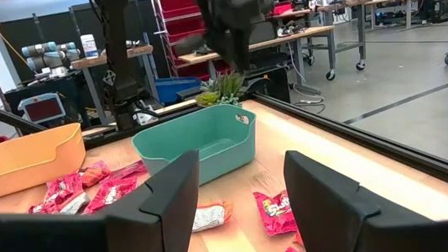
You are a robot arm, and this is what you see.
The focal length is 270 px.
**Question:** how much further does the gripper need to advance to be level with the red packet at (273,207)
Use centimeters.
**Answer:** Approximately 17.7 centimeters

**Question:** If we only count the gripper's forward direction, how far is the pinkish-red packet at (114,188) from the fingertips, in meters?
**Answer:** Approximately 0.302 meters

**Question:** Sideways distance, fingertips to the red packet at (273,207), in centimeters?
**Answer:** 5.8 centimeters to the right

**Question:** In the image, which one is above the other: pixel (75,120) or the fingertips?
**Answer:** Pixel (75,120)

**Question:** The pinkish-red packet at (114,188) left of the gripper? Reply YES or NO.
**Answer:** YES

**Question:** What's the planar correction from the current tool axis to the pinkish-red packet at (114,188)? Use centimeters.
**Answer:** 19.3 centimeters to the left, 23.8 centimeters down

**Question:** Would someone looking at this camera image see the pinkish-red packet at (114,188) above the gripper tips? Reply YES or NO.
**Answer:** NO

